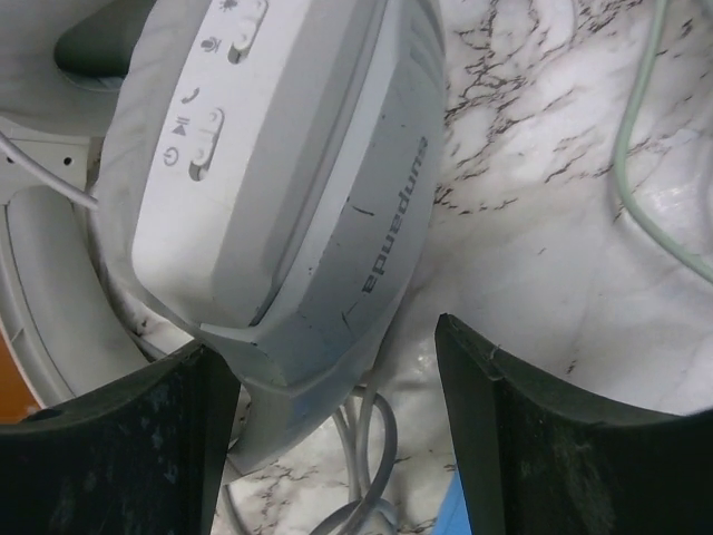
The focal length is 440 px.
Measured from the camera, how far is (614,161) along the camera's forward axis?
5.11 inches

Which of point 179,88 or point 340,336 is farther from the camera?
point 340,336

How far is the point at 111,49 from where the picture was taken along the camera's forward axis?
5.51 inches

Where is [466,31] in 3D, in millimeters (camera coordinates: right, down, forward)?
(36, -80, 145)

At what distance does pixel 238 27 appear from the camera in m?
0.075

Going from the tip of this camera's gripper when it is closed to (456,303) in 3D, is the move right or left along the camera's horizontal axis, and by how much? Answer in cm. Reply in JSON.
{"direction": "right", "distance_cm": 3.9}

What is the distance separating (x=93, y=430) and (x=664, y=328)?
143mm

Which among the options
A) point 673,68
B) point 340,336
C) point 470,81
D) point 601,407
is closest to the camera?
point 601,407

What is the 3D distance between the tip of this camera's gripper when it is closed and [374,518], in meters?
0.077

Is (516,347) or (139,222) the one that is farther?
(516,347)

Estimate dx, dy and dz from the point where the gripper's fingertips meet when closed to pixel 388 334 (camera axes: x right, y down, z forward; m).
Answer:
(0.016, 0.004, 0.011)

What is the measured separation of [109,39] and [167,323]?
11.8 centimetres

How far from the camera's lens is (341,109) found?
3.10 inches

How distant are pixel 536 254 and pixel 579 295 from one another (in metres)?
0.018

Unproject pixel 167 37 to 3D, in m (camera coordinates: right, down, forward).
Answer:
(-0.037, -0.044, 0.082)

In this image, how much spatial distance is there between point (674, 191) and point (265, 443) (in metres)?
0.135

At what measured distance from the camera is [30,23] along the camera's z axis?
0.120 meters

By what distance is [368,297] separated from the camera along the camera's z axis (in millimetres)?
101

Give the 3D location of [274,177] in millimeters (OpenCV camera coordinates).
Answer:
(-14, -16, 74)

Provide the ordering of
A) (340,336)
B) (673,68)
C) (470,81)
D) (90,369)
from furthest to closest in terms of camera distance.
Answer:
(90,369)
(470,81)
(673,68)
(340,336)

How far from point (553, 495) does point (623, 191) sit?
10.2 centimetres

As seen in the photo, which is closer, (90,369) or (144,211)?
(144,211)

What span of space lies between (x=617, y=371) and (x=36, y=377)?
22.1 centimetres

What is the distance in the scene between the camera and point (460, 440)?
0.371 feet

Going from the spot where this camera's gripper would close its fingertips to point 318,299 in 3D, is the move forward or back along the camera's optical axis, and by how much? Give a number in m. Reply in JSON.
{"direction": "back", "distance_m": 0.062}

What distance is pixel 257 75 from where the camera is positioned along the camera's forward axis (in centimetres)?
7.4

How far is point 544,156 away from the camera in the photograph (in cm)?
13.7
